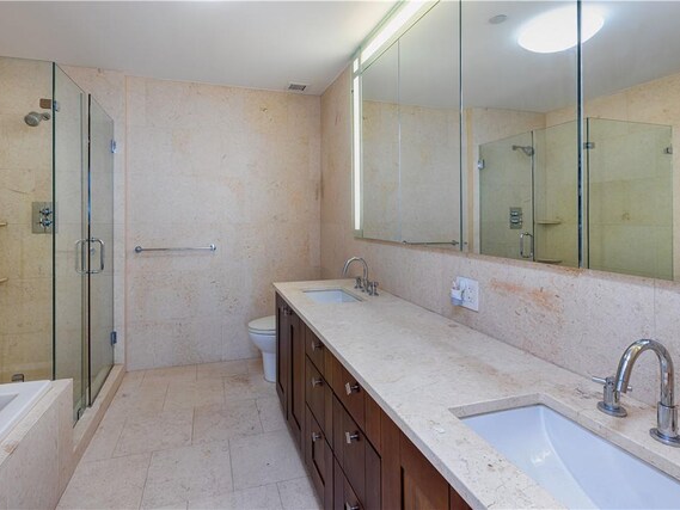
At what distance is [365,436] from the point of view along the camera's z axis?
1154mm

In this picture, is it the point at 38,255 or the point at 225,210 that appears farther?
the point at 225,210

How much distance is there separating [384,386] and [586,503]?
0.49m

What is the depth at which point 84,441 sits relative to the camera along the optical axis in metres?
2.14

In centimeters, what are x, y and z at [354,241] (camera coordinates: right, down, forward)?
(11, -10, 292)

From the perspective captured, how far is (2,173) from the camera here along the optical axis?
2744 mm

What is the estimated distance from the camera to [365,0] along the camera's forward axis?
2108mm

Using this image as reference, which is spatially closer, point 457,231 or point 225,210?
point 457,231

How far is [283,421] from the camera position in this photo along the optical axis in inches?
98.4

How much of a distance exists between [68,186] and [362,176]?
1.82 meters

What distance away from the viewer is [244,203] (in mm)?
3509

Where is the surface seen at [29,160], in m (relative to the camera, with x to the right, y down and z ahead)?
(-2.12, -0.64, 2.75)

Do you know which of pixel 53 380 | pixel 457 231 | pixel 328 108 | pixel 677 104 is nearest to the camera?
pixel 677 104

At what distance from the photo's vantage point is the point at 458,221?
1757 millimetres

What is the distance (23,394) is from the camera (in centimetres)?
167

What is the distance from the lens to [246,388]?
117 inches

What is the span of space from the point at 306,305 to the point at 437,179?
911mm

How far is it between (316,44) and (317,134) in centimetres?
110

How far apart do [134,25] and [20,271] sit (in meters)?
1.79

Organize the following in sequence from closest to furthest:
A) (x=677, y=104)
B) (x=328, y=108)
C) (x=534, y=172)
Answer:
(x=677, y=104) → (x=534, y=172) → (x=328, y=108)

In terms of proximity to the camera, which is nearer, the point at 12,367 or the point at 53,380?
the point at 53,380

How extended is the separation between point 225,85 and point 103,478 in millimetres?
2904

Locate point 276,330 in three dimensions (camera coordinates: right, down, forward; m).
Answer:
(-0.41, 0.50, 2.64)
